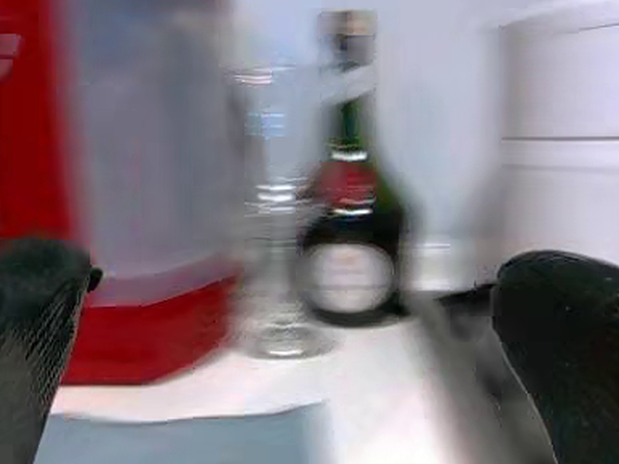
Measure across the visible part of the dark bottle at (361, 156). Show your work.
Real size ≈ 20.8 cm
Edges: (346, 324), (371, 54)
Size in pixels = √((371 - 346)² + (324 - 54)²) = 271 px
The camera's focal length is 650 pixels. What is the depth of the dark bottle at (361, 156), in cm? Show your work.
Distance from the camera = focal length × real size / size in pixels = 650 × 20.8 / 271 = 49.9 cm
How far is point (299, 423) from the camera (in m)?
0.34
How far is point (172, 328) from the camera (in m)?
0.41
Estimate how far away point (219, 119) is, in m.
0.44
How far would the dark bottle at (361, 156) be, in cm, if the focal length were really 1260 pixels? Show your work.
Distance from the camera = focal length × real size / size in pixels = 1260 × 20.8 / 271 = 96.7 cm
